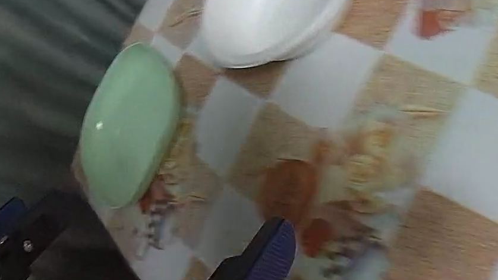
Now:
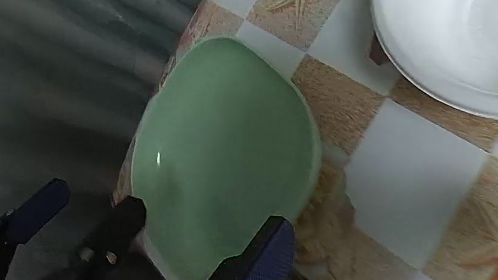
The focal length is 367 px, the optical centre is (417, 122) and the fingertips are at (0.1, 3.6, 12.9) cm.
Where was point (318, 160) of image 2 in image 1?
[177, 118]
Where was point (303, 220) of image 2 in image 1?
[173, 156]
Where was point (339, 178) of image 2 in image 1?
[192, 127]
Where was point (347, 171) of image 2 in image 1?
[197, 122]
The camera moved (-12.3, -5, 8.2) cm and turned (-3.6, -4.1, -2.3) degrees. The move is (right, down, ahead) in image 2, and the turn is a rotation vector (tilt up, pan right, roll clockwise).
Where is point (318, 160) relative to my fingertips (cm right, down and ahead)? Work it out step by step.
Match in image 1: (177, 118)
Lens distortion: too large to triangulate
Depth ≈ 18.1 cm
Right of the camera = (x - centre x) * depth / focal length = (318 - 417) * 18.1 / 367 = -4.9 cm
Down from the camera = (y - centre y) * depth / focal length = (160 - 122) * 18.1 / 367 = 1.9 cm
Offset = (right, down, depth) - fingertips = (-4.9, 1.9, 18.1) - (0.1, 3.6, 12.9) = (-5.0, -1.7, 5.2) cm
Between the fingers? no
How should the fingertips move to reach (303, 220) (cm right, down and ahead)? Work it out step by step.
Match in image 1: (173, 156)
Lens distortion: noticeable, but triangulation still works here
Corrected for the turn = (173, 156) rotated by (3.6, 4.1, 2.3) degrees = (209, 123)
Disparity in y = 123 - 220 = -97 px
Pixels from centre = 123 - 122 = 1 px
Depth = (focal length * move down - pixels from centre * move ahead) / disparity = (367 * (-5) - 1 * 8.2) / (-97) = (-1835 - 8.2) / (-97) = -1843.2 / (-97) = 19.0 cm
Right of the camera ≈ -6.3 cm
Down from the camera ≈ 5.4 cm
Offset = (right, down, depth) - fingertips = (-6.3, 5.4, 19.0) - (0.1, 3.6, 12.9) = (-6.4, 1.8, 6.1) cm
Between the fingers? no
